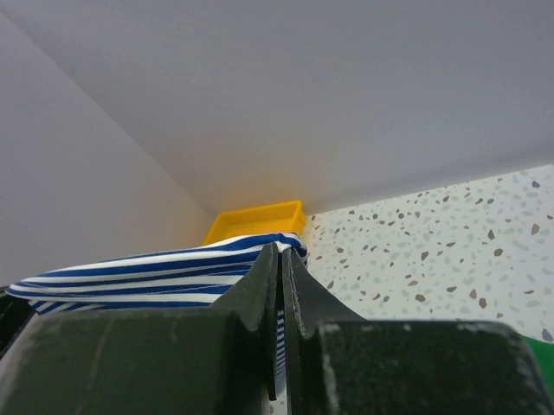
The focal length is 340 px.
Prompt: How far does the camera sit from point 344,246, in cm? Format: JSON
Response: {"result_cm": 88.8}

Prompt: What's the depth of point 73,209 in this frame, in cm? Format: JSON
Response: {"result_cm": 87.3}

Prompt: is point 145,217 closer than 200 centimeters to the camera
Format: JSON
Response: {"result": true}

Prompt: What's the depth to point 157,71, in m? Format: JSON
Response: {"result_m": 0.835}

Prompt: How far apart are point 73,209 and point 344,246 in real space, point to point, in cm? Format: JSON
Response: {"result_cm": 71.1}

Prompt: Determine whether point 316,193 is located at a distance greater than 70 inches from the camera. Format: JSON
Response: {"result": false}

